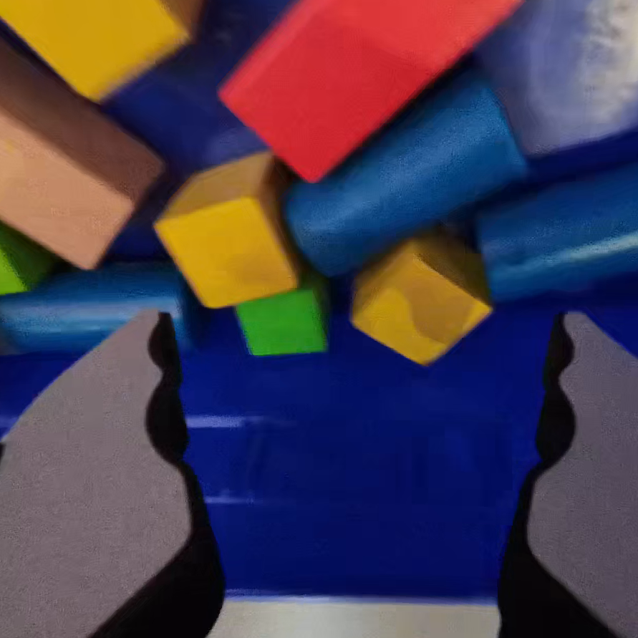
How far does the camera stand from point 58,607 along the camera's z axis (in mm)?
65

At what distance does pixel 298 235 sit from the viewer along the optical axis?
0.157m

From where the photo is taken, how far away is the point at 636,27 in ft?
0.475

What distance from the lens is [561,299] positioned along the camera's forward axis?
19.1cm

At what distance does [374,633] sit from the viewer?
1.255ft

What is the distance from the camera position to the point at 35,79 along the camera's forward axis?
16.5 centimetres
